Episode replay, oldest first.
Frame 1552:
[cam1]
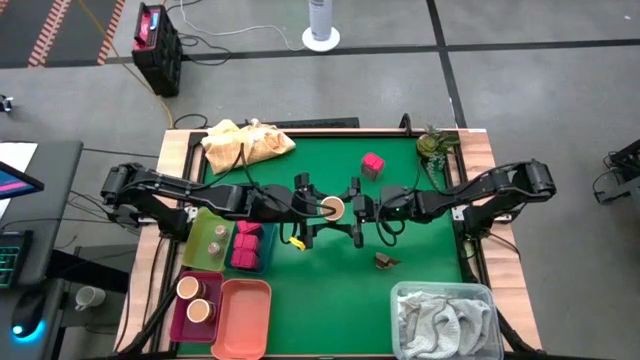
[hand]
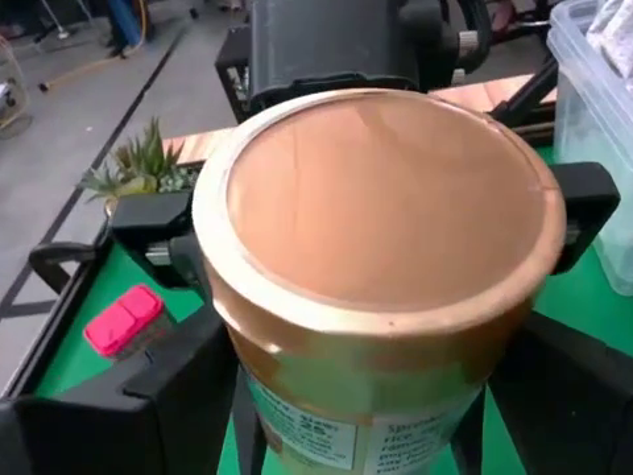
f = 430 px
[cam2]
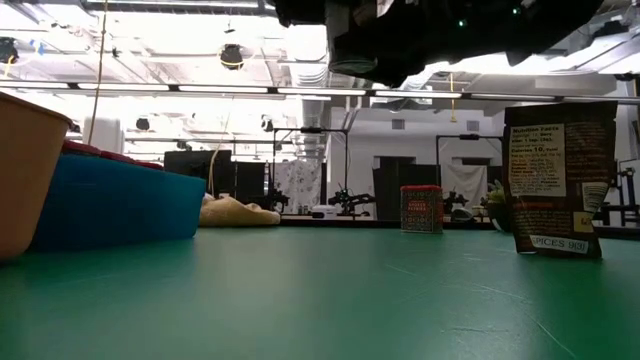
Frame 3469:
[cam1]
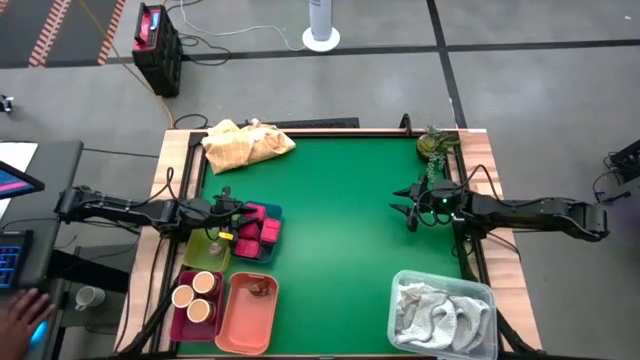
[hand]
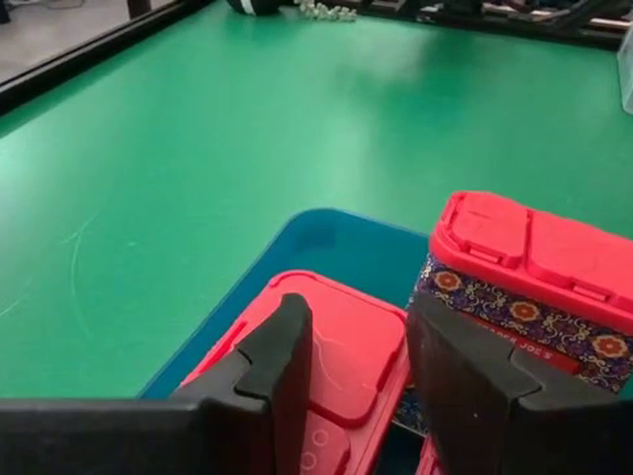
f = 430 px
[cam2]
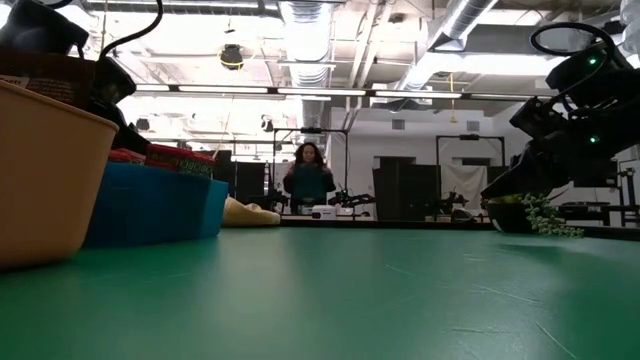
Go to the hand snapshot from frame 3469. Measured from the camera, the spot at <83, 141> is 283 millimeters away.
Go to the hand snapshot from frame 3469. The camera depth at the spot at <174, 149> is 281 millimeters.
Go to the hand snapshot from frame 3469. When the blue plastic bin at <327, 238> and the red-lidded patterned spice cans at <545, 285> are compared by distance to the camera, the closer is the red-lidded patterned spice cans.
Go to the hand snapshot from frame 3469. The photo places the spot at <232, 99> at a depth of 329 millimeters.
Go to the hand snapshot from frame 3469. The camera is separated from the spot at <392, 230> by 239 millimeters.
